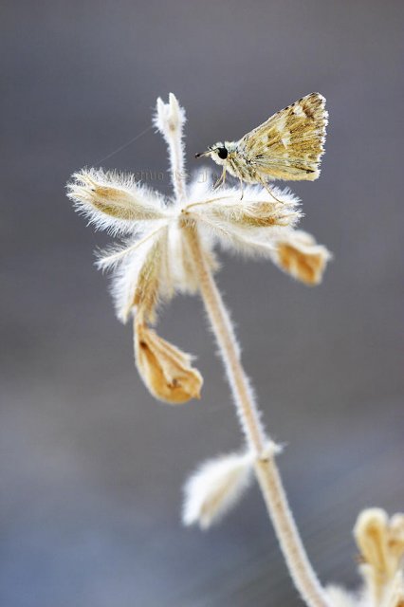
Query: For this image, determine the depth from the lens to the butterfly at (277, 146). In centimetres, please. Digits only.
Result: 12.3
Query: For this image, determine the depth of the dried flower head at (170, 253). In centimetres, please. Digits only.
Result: 12.5
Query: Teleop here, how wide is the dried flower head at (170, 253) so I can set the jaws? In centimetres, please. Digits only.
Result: 3.2
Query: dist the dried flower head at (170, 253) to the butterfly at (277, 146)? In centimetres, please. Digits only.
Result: 1.8
